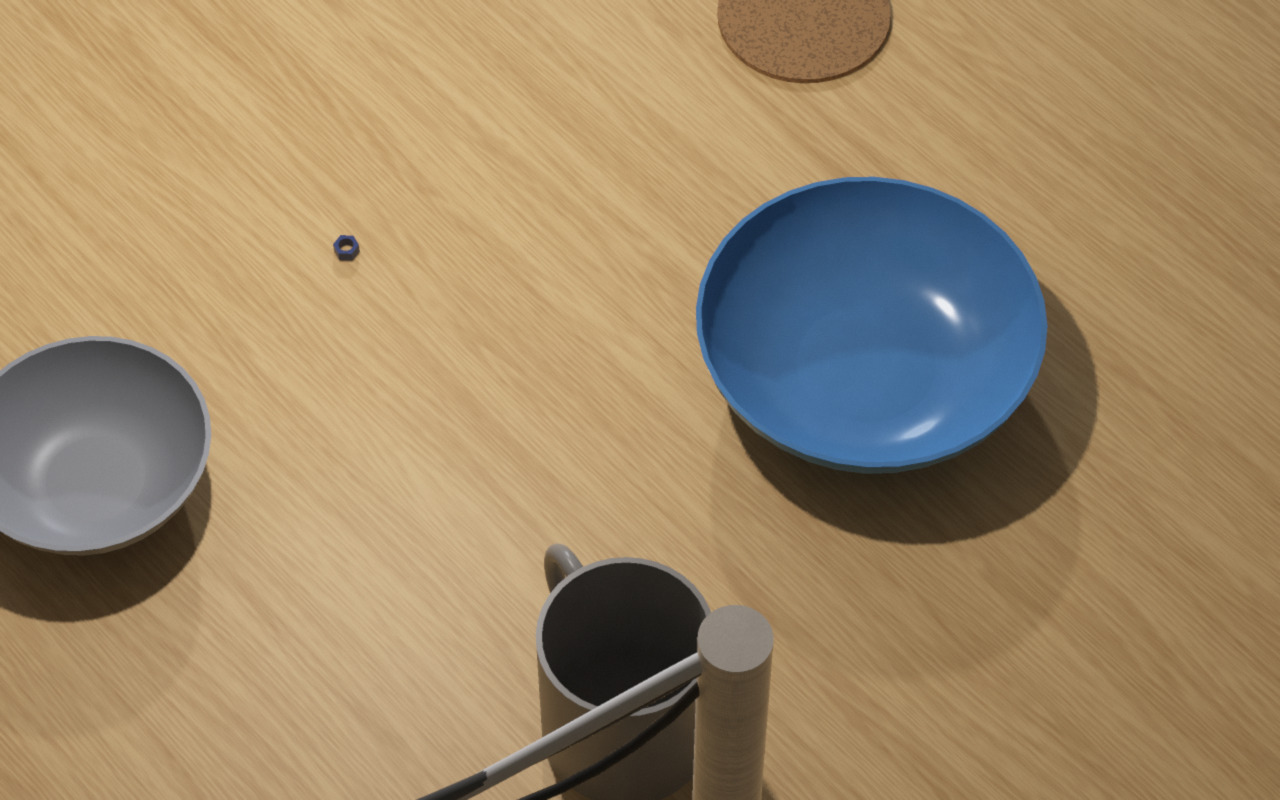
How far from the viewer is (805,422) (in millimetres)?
1629

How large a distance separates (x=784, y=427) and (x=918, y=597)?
120mm

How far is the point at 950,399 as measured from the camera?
163.7 cm

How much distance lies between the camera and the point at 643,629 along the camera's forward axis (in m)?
1.528

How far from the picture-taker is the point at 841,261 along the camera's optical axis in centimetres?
167.9

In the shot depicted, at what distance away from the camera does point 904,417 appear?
163.2 cm

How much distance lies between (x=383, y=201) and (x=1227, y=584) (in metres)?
0.522

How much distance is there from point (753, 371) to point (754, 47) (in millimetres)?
234

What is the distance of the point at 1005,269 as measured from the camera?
1647 mm

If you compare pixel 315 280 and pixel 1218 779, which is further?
pixel 315 280

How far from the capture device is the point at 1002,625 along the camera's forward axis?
1567mm

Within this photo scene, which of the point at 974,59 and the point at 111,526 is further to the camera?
the point at 974,59

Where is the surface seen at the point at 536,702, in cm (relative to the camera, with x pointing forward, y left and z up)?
(154.3, 5.3, -15.6)

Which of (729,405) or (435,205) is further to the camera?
(435,205)

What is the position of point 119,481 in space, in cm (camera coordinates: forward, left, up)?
(161.0, 28.0, -4.4)

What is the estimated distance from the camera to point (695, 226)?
170.6 cm

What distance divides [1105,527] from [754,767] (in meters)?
0.458
